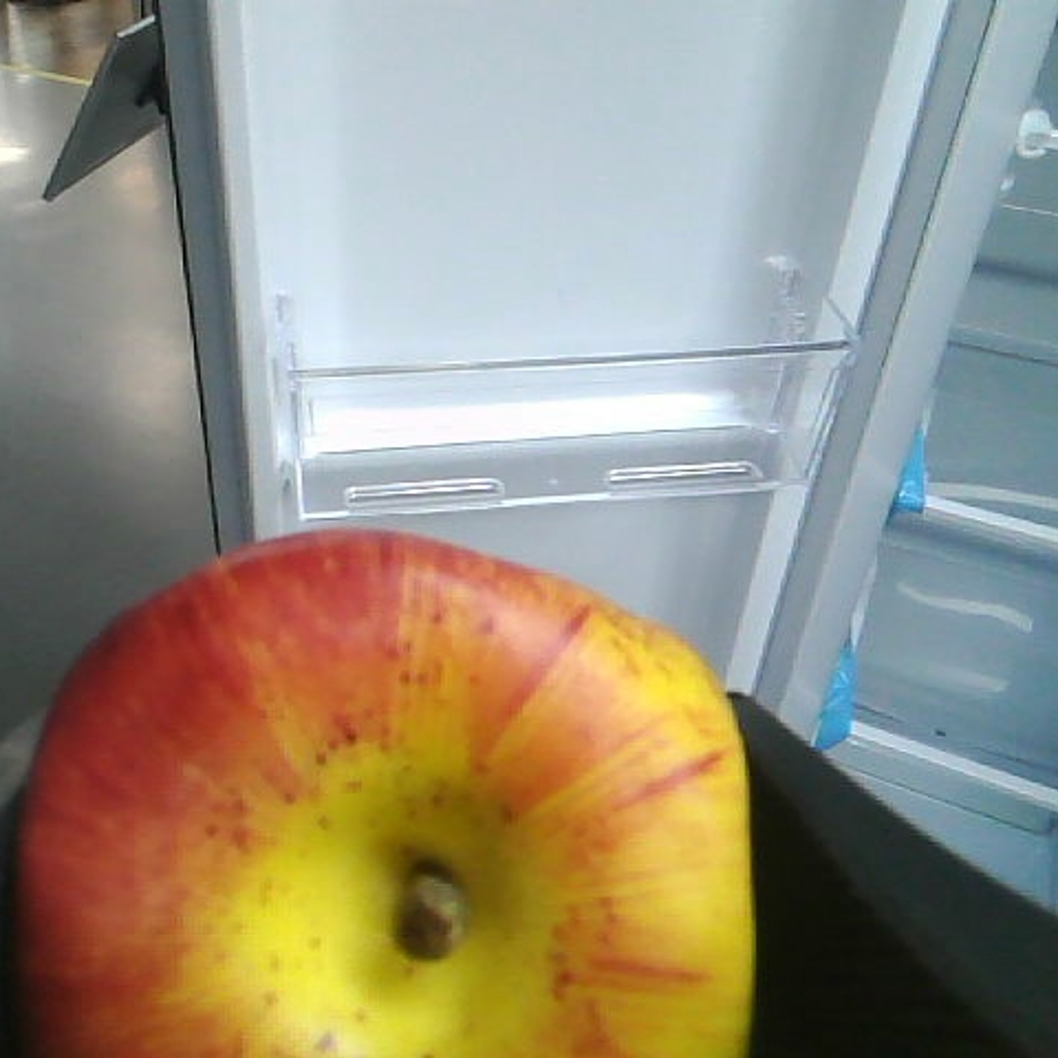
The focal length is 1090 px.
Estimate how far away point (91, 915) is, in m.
0.085
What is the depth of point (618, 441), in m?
0.595
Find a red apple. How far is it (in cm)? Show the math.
Position in the image: (382, 814)
Edge pixels: (27, 794), (748, 794)
Apparent span = 748 - 27 = 721 px
Actual span ≈ 6.0 cm
Depth = focal length × actual span / apparent span = 1090 × 6.0 / 721 = 9.1 cm
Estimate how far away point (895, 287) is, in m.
0.571
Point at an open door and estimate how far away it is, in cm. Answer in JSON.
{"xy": [547, 199], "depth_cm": 55.8}
